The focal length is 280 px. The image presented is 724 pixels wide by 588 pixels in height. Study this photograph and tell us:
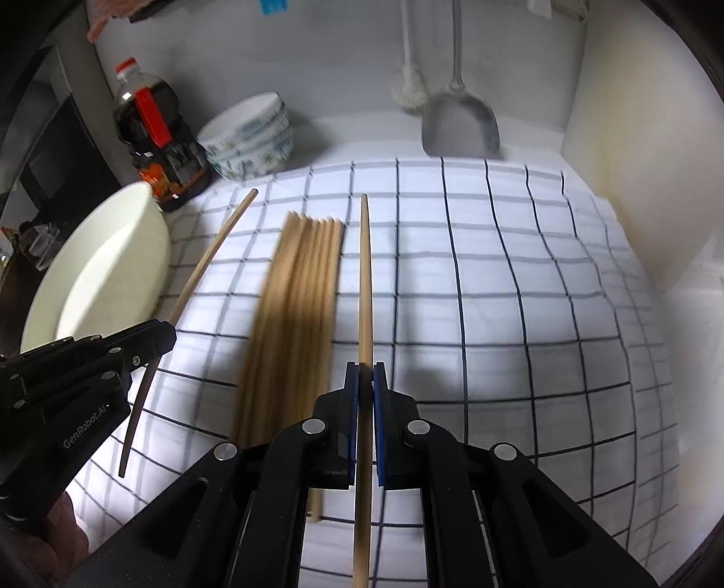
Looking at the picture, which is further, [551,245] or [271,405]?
[551,245]

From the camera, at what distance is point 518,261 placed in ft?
0.670

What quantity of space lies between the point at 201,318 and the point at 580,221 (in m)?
0.381

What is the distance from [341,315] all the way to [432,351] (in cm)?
6.9

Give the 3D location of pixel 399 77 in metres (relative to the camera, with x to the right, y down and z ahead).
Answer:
(0.046, -0.295, 0.261)

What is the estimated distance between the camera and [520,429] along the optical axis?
140 mm

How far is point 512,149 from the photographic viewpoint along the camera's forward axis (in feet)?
1.042

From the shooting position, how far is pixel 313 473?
2.51 inches

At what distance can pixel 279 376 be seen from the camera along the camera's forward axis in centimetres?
17.7

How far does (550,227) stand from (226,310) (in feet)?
1.017

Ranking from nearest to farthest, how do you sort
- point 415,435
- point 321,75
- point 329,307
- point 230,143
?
point 415,435
point 329,307
point 230,143
point 321,75

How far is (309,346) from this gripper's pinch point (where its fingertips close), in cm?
6.9

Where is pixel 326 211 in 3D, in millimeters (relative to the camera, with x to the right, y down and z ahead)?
(-37, -95, 259)

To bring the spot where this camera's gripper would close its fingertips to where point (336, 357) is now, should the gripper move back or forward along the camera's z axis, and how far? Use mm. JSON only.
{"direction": "forward", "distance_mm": 53}

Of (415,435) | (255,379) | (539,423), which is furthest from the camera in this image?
(255,379)

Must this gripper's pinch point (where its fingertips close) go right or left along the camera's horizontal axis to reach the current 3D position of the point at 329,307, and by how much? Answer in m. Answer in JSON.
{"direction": "left", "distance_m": 0.026}

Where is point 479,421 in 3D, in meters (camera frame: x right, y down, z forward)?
(0.070, 0.068, 0.148)

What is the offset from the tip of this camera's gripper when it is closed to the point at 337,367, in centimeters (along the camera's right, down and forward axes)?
(-1.8, 0.2, 4.9)

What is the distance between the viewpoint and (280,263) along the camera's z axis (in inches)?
9.08

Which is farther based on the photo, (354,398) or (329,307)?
(329,307)

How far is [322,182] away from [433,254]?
142 mm

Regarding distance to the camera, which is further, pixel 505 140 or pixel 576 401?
pixel 505 140

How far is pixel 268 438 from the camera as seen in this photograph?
0.509 ft

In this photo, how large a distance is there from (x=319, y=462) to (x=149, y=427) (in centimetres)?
19.6

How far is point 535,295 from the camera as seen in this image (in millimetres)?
185

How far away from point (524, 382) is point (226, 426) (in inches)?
7.95

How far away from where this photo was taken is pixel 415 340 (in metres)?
0.182
